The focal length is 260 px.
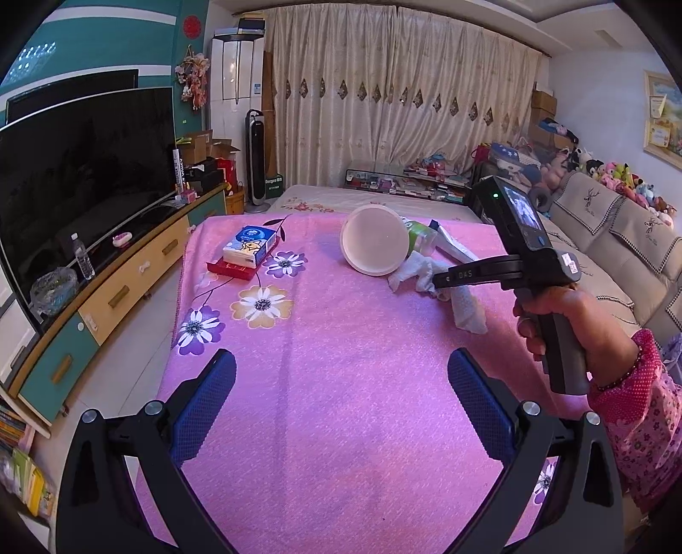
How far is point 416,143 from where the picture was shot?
8.069 feet

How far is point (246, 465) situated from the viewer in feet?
0.490

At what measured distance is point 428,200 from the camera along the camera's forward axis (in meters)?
2.288

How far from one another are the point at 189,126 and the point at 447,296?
2486 mm

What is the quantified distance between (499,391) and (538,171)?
8.487 ft

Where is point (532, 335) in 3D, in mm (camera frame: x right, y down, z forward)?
(183, 51, 194)

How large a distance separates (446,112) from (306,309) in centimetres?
280.5

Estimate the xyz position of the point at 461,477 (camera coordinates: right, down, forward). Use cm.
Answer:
(9.6, 15.3, 14.5)

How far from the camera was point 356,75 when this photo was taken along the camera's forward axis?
2.061 metres

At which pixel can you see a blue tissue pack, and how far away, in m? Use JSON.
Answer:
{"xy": [252, 247], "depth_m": 0.337}

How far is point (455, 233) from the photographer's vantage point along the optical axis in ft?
1.476

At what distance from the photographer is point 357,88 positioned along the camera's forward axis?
2.161 metres

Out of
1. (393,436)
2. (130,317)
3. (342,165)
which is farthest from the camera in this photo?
(342,165)

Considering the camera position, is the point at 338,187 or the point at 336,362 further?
the point at 338,187

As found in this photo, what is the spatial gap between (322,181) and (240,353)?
108.26 inches

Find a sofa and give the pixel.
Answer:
(618,239)

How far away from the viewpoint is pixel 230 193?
80.40 inches

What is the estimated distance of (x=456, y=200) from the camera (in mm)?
2288

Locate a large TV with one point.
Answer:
(85, 171)

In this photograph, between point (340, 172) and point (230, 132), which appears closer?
point (230, 132)

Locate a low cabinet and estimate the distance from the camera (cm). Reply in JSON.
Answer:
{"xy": [128, 290], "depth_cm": 103.2}
